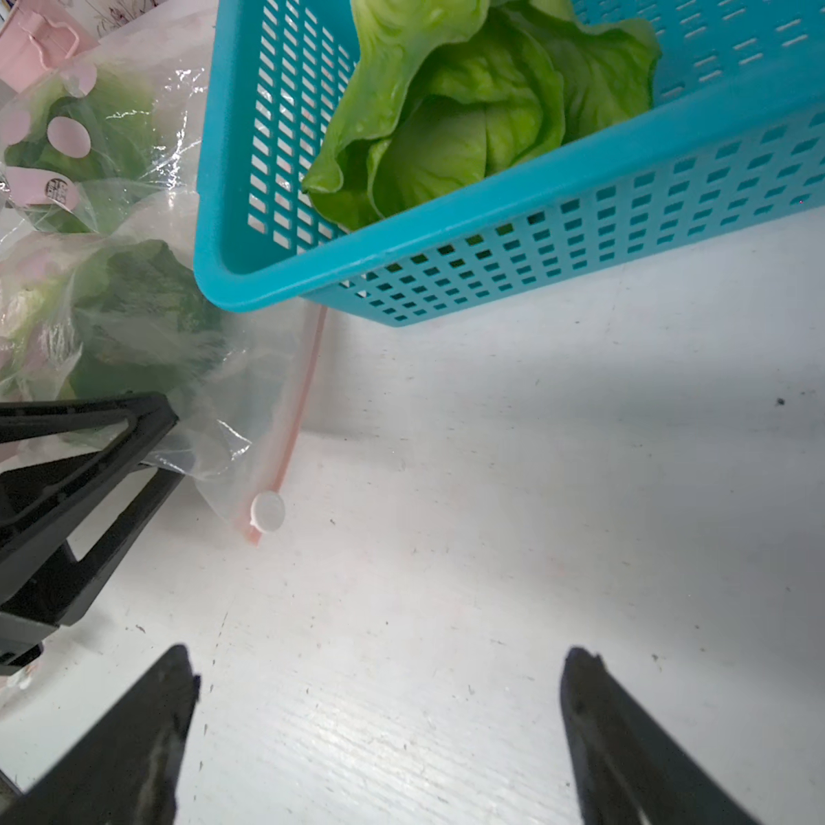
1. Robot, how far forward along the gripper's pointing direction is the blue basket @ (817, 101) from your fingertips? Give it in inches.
2.9 in
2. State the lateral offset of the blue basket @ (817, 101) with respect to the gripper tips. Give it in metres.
right by 0.111 m
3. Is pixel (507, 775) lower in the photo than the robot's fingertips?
yes
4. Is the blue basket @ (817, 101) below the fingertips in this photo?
no
